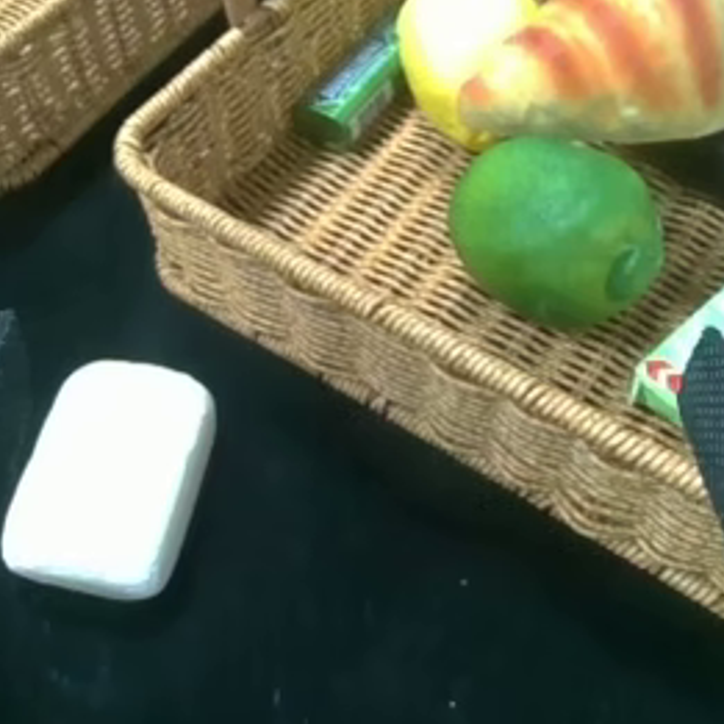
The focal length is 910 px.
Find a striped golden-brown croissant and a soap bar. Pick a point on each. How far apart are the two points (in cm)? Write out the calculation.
Striped golden-brown croissant: at (686, 26), depth ≈ 29.8 cm
Soap bar: at (117, 461), depth ≈ 32.3 cm
Offset across the image ≈ 24.3 cm
Depth offset = 32.3 - 29.8 = 2.5 cm
Distance = √(offset across the image² + depth offset²) = √(24.3² + 2.5²) = 24.4 cm
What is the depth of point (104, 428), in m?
0.33
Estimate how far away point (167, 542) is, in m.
0.31
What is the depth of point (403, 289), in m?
0.37
